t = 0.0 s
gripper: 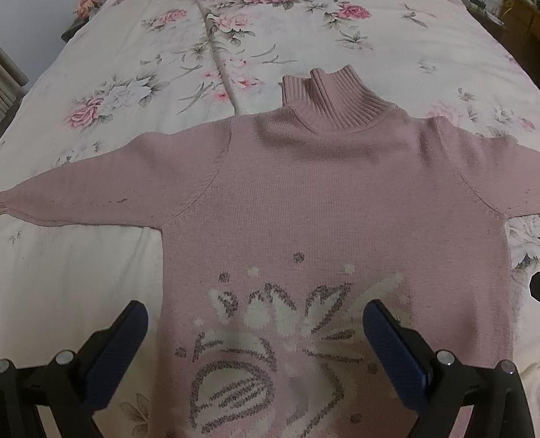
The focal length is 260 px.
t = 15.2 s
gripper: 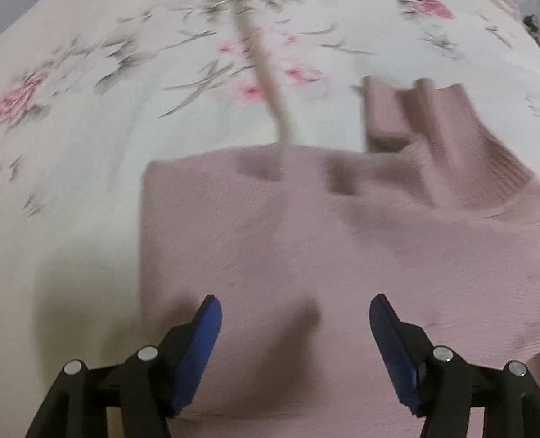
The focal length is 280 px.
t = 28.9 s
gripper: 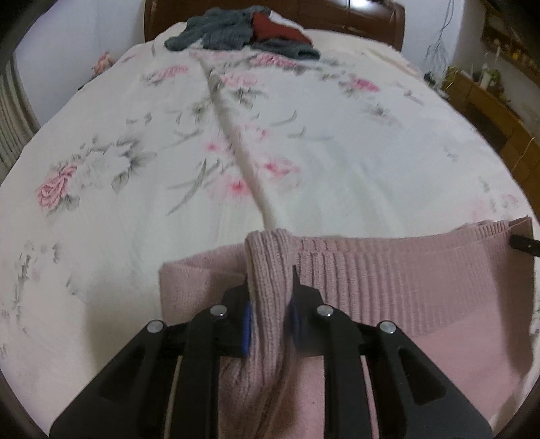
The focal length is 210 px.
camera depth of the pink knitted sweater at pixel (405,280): 135 millimeters
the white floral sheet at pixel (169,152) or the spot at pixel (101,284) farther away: the white floral sheet at pixel (169,152)
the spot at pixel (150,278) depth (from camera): 144 millimeters
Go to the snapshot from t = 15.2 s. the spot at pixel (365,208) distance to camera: 156 millimeters
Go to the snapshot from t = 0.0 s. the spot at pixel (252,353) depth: 232 millimeters
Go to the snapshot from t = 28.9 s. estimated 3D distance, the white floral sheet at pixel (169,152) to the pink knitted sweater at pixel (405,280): 279 millimeters
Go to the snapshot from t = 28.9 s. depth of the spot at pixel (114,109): 281 millimeters
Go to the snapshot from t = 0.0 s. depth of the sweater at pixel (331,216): 297 millimeters
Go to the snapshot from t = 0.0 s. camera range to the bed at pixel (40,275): 260 millimeters
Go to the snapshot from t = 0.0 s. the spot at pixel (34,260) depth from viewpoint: 269 millimeters
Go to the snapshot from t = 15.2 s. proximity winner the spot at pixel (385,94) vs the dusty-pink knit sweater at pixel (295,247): the dusty-pink knit sweater at pixel (295,247)
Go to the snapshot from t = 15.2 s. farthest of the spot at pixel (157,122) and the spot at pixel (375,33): the spot at pixel (375,33)
